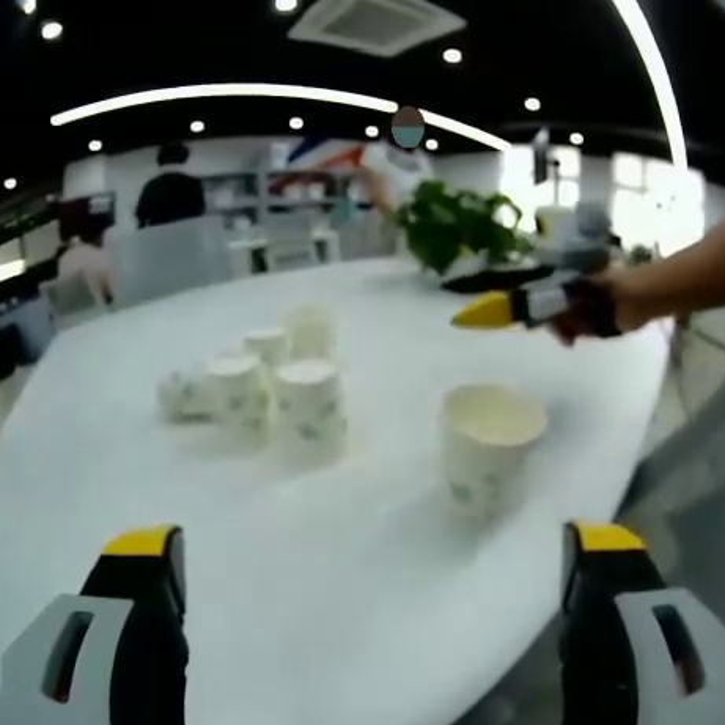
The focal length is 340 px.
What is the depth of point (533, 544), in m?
0.203
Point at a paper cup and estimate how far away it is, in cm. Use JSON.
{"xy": [241, 400], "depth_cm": 28.3}
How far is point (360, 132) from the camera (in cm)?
505.1
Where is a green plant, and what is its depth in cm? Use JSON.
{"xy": [447, 224], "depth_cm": 70.1}
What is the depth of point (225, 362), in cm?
29.3
